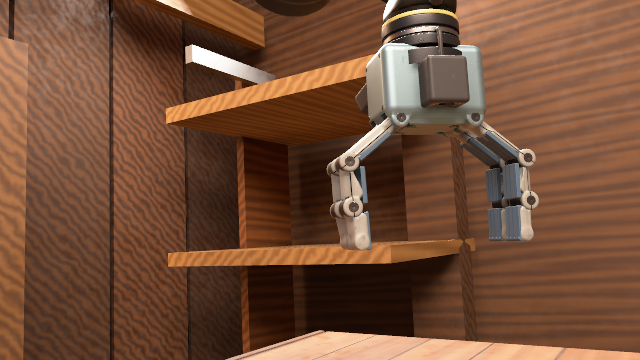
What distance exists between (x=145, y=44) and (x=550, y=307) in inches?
82.31

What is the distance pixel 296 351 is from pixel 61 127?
1731 mm

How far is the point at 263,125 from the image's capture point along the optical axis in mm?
2144

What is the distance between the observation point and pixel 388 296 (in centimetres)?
236.4

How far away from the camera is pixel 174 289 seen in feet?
8.047

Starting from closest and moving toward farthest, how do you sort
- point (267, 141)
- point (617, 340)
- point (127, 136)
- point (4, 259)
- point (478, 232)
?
point (4, 259) < point (617, 340) < point (478, 232) < point (127, 136) < point (267, 141)

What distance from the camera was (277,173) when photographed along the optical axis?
252.2 cm

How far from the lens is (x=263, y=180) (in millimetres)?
2428

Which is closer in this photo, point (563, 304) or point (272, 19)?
point (563, 304)

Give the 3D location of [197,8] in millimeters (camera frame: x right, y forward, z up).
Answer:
(-559, 2379, 782)

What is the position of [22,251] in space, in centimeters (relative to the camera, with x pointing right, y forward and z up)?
(-85.2, 149.4, -20.5)

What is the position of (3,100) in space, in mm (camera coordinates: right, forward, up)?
(-905, 1492, 227)

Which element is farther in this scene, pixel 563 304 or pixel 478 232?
pixel 478 232

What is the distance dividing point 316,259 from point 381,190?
2.925 ft

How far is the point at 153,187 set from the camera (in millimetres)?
2411

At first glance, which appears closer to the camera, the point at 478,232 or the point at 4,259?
the point at 4,259

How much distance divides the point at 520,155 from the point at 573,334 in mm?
1813

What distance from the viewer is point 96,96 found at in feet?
7.256

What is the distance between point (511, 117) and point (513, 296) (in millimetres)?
717

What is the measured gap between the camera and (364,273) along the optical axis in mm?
2439

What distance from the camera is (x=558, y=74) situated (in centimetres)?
202.8

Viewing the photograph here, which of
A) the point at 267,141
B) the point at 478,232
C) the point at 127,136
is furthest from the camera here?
the point at 267,141

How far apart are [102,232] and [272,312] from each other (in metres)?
0.818
